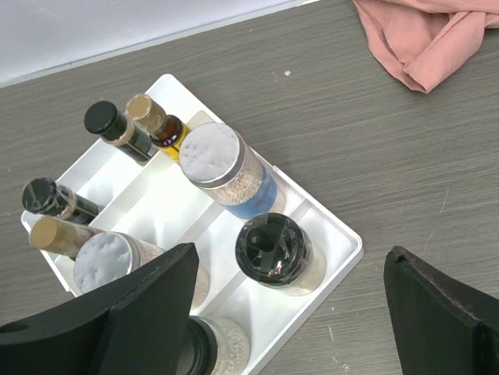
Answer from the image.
- For alignment with the tray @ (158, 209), what lateral step should the arm take?
[a] right 17 cm [b] left 17 cm
- [b]
- How far ahead of your fingertips is the silver-lidded jar @ (224, 169), counting only the way the gripper faces?
[a] 16 cm [b] 24 cm [c] 10 cm
- [a]
- Would the tray remain out ahead of the end effector after it moves 15 cm forward?
[a] No [b] Yes
- [b]
- Which one is closer to the fingertips here, the black-capped jar @ (278, 256) or the pink cloth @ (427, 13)?
[a] the black-capped jar [b] the pink cloth
- [a]
- Which direction and how far sideways to align the fingertips with the silver-lidded jar @ (224, 169)?
[a] right 5 cm [b] left 5 cm
- [b]
